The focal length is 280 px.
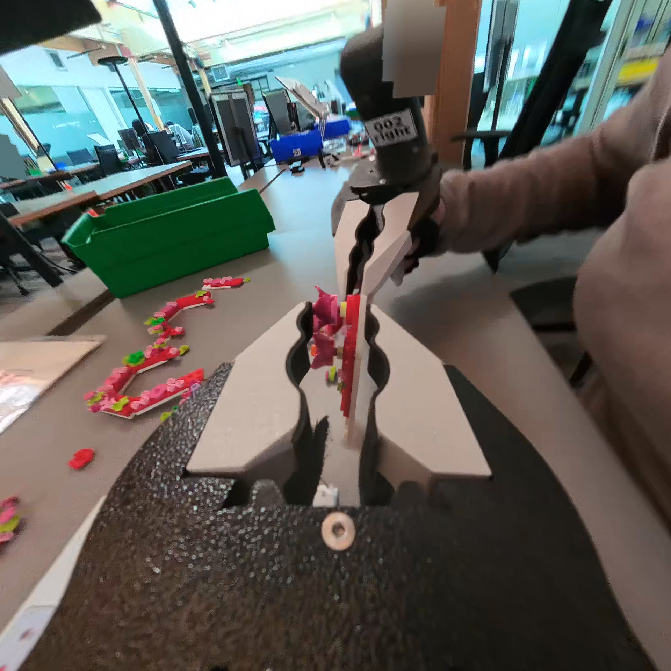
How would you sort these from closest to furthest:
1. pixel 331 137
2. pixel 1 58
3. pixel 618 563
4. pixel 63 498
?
1. pixel 618 563
2. pixel 63 498
3. pixel 331 137
4. pixel 1 58

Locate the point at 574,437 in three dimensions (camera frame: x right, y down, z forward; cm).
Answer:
(16.0, 6.8, 18.9)

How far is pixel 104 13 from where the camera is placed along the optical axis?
4.43 m

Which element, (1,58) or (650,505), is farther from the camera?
(1,58)

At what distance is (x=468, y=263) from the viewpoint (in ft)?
1.24

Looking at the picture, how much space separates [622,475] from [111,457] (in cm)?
35.8

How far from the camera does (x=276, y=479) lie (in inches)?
2.80

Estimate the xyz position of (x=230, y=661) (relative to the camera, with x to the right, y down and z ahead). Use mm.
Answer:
(-14, 43, 37)

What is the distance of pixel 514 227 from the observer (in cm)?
30.9

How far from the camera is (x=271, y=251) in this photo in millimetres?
520

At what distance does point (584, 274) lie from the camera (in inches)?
8.07

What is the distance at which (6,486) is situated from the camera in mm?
222

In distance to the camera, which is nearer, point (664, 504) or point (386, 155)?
point (664, 504)

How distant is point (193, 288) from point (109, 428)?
25.3cm

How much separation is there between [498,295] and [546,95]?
0.77 metres

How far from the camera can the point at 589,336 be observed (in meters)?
0.20

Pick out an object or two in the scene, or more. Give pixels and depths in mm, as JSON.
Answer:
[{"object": "long red-and-white strip", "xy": [351, 363], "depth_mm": 150}]

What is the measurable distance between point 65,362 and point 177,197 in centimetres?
39.9
